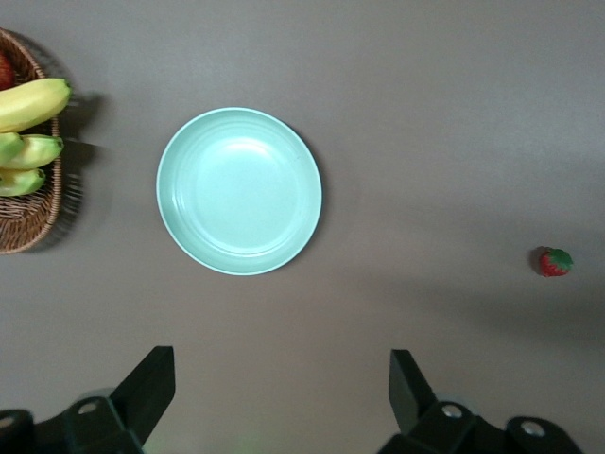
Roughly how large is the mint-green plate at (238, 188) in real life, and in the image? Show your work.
Physical size ~ 19.8 cm
Opposite edges: (238, 108), (238, 274)
Apparent size = 274 - 108 = 166 px
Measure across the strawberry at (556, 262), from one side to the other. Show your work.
Physical size ~ 3.0 cm
Opposite edges: (556, 249), (556, 275)
Apparent size = 275 - 249 = 26 px
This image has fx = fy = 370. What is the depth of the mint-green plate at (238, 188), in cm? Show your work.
Depth = focal length * physical size / apparent size = 370 * 19.8 / 166 = 44.1 cm
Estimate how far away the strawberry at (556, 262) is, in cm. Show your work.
Depth = focal length * physical size / apparent size = 370 * 3.0 / 26 = 42.7 cm
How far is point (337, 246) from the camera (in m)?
0.46
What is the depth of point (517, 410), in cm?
48.6
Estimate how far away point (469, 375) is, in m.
0.48
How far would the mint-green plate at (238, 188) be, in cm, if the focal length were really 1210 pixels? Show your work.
Depth = focal length * physical size / apparent size = 1210 * 19.8 / 166 = 144.3 cm
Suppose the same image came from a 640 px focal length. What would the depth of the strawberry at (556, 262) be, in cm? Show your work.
Depth = focal length * physical size / apparent size = 640 * 3.0 / 26 = 73.8 cm
